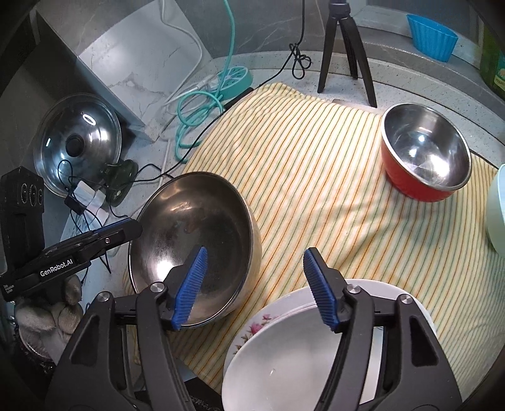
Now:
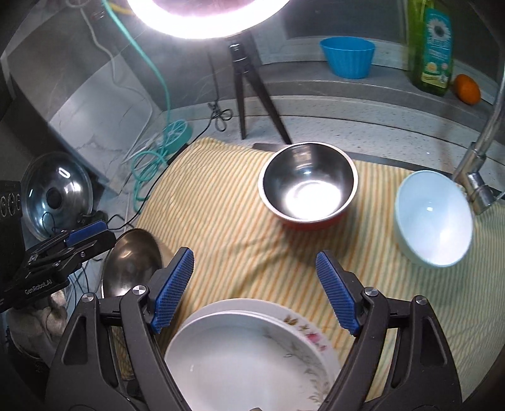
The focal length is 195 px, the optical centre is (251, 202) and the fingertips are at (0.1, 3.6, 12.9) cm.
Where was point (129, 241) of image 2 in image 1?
[179, 190]
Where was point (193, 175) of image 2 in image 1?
[266, 120]
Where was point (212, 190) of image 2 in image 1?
[296, 138]
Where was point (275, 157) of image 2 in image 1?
[389, 111]
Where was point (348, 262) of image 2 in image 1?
[450, 243]
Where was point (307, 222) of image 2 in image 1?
[434, 188]
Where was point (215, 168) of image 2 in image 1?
[296, 115]
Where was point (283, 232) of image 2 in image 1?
[391, 199]
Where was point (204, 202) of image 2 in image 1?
[285, 151]
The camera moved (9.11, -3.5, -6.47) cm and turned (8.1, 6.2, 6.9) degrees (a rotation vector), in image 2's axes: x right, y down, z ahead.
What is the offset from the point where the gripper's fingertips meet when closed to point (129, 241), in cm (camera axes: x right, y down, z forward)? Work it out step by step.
In image 1: (179, 190)
Lens distortion: too large to triangulate
Depth ≈ 23.9 cm
Right of the camera ≈ -17.7 cm
Down from the camera ≈ 5.7 cm
Offset = (right, down, depth) - fingertips = (-17.7, 5.7, 23.9) - (0.1, 3.6, 12.9) = (-17.8, 2.1, 11.0) cm
Would closing now pinch that exact spot? no
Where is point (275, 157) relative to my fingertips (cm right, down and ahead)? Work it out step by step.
In image 1: (389, 111)
Lens distortion: too large to triangulate
Depth ≈ 24.1 cm
Right of the camera ≈ 3.1 cm
Down from the camera ≈ -5.7 cm
Offset = (right, down, depth) - fingertips = (3.1, -5.7, 24.1) - (0.1, 3.6, 12.9) = (3.0, -9.3, 11.2) cm
Would closing now pinch that exact spot? no
